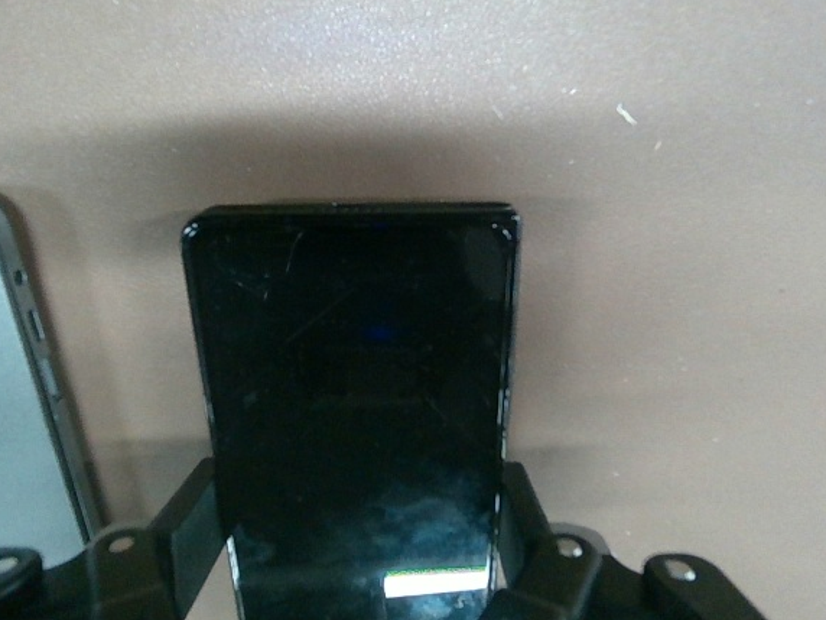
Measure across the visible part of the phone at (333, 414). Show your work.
True span ≈ 6.6 cm
Edge pixels: (208, 414), (506, 414)
Span in pixels = 506 - 208 = 298 px
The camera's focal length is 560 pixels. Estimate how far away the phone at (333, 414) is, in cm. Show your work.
Depth = focal length * true span / span in pixels = 560 * 6.6 / 298 = 12.4 cm
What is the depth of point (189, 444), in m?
0.149
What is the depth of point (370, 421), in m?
0.125
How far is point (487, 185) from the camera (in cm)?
13.0
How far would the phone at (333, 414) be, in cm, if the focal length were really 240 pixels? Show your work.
Depth = focal length * true span / span in pixels = 240 * 6.6 / 298 = 5.3 cm
